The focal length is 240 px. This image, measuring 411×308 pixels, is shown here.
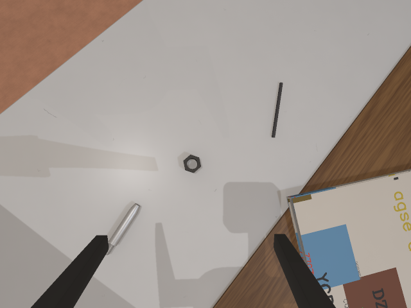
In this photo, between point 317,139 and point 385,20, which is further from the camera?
point 385,20

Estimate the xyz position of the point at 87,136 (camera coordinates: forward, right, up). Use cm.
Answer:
(24.1, -11.7, 1.8)

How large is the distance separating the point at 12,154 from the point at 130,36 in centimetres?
16.6

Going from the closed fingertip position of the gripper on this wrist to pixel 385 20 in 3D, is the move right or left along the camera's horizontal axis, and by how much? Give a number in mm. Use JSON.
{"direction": "right", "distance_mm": 225}

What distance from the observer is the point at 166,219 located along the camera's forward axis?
239 millimetres

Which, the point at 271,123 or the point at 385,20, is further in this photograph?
the point at 385,20

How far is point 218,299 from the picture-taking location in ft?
0.77

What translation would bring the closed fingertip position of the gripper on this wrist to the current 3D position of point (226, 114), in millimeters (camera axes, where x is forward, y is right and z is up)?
(119, 31, 92)

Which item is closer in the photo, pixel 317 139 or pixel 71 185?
pixel 71 185

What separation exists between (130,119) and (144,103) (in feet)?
0.07

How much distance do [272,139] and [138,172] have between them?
14.5cm

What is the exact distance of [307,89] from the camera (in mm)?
270

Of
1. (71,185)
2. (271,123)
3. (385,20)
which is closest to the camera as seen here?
(71,185)

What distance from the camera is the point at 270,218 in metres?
0.25

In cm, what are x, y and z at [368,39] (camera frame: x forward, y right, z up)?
(28.5, 19.2, 13.5)

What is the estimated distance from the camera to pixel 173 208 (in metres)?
0.24

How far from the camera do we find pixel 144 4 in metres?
0.26

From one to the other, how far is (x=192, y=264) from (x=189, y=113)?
151mm

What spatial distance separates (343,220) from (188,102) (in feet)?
0.64

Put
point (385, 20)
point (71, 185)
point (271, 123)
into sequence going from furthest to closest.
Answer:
point (385, 20) > point (271, 123) > point (71, 185)

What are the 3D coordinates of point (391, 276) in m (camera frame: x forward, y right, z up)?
(0.238, 0.183, -0.120)

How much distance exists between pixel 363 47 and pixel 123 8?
1173mm

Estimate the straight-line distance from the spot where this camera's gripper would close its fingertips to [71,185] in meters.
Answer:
0.16

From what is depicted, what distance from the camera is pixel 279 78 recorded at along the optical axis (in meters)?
0.27

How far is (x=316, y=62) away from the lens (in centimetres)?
27.5

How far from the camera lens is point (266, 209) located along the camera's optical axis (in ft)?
0.82
